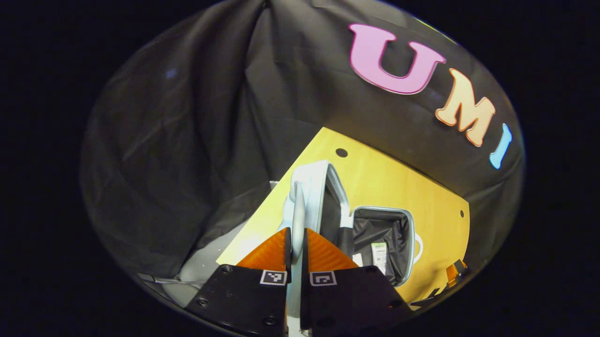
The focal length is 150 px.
[request] delta depth pixel (216, 200) vs pixel (298, 212) in cm?
[reply] 66.2 cm
[request] I want to know how far pixel (298, 212) is from pixel (423, 151). Answer in cm.
[reply] 68.1 cm
[request] Which object lies further away from the lens, pixel (182, 230) or pixel (324, 261)?
[reply] Pixel (182, 230)
[request] Pixel (423, 151) — depth in cm?
[reply] 50.1 cm
[request] Please report the distance between the lens and pixel (399, 150). Answer in cm.
[reply] 57.7 cm
[request] Pixel (186, 110) — depth in cm?
[reply] 39.6 cm
[request] Give the 3D distance separating pixel (399, 150) and pixel (186, 110). Answer in cm.
[reply] 91.2 cm
